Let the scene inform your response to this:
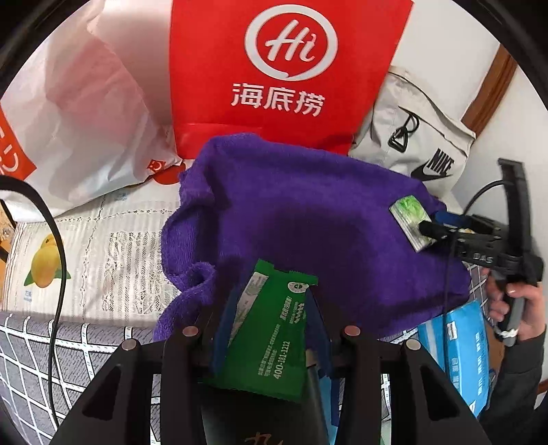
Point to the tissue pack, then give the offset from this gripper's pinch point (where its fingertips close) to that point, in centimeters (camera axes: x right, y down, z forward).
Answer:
(411, 219), offset (18.8, -6.0, 10.4)

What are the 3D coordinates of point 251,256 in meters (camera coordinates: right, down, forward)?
(-0.017, 0.016, 0.184)

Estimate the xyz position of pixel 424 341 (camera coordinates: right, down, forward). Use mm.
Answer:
(172, 115, 167)

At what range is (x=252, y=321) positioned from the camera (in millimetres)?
111

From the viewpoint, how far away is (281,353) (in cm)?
9.5

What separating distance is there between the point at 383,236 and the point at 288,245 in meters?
0.129

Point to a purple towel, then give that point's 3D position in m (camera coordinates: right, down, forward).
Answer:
(301,212), at (0.034, -0.027, 0.223)

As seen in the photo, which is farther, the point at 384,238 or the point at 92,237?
the point at 384,238

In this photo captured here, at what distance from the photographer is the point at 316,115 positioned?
20.4 centimetres

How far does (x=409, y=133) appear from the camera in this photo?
23.1 cm

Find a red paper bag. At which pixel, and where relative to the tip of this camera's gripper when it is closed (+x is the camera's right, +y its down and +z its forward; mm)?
(284, 68), offset (13, -196, 22)

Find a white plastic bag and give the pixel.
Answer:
[85, 102]

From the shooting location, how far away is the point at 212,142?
20.6cm

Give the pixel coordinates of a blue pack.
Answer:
(462,342)

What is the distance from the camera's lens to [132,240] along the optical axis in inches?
6.70

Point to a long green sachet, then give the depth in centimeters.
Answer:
(270, 342), 10.0 centimeters

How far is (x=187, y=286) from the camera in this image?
0.393 feet

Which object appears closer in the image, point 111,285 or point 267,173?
point 111,285

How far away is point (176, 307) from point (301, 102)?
0.218 metres

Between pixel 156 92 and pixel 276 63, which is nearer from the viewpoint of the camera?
pixel 276 63

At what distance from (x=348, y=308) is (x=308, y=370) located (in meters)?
0.097

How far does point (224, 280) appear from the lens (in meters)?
0.163

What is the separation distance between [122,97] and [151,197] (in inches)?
4.48
